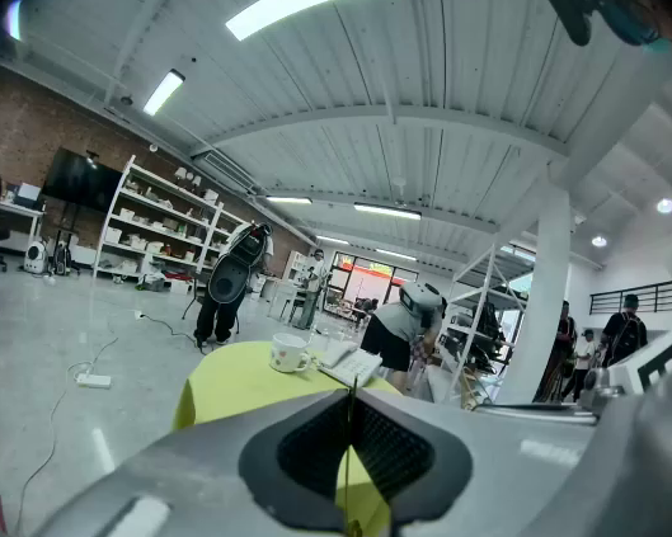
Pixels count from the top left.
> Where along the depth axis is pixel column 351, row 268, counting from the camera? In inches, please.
189
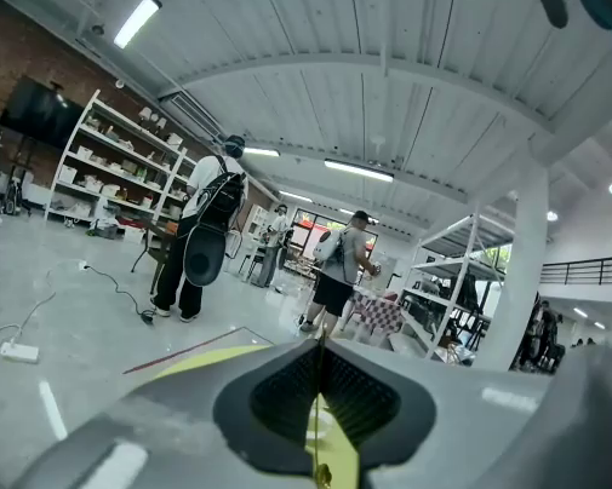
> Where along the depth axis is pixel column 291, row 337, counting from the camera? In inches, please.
74
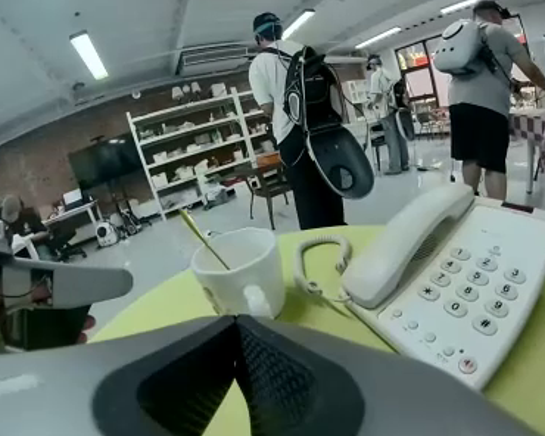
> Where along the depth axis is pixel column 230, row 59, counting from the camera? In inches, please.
133
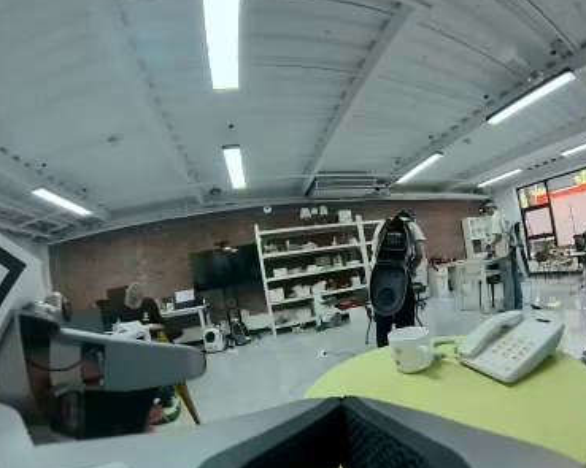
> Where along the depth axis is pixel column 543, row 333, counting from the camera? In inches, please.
11
